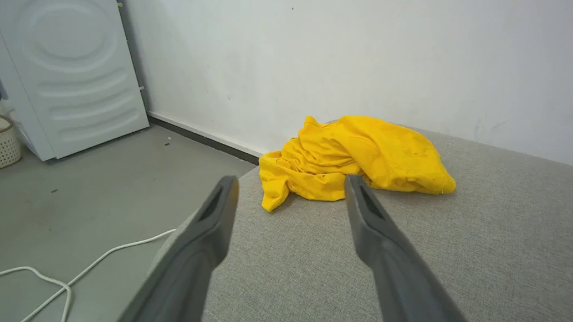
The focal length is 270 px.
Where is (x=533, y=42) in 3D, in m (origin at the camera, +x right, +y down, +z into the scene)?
(0.473, -0.228, 0.475)

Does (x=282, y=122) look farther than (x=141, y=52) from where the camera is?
No

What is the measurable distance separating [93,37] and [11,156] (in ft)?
2.18

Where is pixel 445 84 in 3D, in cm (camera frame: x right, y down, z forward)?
(37.0, -17.8, 60.7)

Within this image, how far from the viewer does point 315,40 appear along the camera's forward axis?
2.522 ft

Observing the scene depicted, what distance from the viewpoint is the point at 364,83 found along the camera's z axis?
732 millimetres

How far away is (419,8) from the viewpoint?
0.57 meters

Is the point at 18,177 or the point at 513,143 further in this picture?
the point at 18,177

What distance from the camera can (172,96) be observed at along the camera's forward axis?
1.40 metres

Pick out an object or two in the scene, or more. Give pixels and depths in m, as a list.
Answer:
- garment (355, 161): 0.333 m
- white panel (59, 50): 1.137 m

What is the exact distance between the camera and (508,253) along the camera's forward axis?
245mm

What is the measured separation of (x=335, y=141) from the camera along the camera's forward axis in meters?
0.34

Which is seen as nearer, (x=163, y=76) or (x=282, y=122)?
(x=282, y=122)

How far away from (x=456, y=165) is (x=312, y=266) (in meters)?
0.27

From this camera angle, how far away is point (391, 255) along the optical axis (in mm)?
68

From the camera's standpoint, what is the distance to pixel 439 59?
0.59 meters

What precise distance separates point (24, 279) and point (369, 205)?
3.328 ft

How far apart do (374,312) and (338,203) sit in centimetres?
13.6
